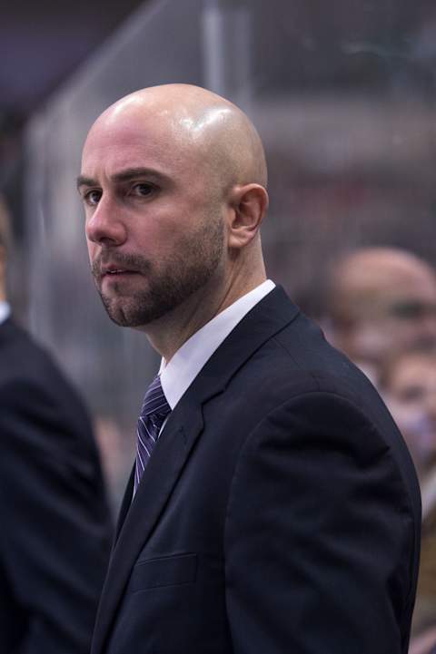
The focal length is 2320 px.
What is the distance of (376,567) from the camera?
268 centimetres

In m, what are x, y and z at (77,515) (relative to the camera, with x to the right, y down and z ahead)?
(-0.34, 0.46, 5.64)

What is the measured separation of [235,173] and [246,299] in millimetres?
172

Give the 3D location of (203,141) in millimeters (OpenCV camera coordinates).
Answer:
(-20, -249, 3094)

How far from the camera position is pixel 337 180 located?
5.33 metres

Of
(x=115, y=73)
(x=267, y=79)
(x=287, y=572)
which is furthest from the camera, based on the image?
(x=115, y=73)

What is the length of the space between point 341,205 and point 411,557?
97.8 inches

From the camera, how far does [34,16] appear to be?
12.7 metres

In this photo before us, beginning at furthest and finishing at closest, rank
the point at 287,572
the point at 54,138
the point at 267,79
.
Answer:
1. the point at 54,138
2. the point at 267,79
3. the point at 287,572

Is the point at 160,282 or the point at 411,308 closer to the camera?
the point at 160,282

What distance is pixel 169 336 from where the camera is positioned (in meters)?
3.22

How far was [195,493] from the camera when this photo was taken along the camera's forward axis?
111 inches

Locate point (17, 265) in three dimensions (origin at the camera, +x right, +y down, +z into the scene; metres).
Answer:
(-1.17, -0.36, 13.55)

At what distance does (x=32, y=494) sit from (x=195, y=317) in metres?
2.41

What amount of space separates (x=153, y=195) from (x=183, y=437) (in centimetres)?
33

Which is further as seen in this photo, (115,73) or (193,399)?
(115,73)

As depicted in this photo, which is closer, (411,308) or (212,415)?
(212,415)

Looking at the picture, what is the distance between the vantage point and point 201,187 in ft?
10.1

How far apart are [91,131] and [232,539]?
78 cm

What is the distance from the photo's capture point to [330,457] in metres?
2.69

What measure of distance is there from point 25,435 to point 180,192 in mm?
2531

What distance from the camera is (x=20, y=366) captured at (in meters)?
5.73

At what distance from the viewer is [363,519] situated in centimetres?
267
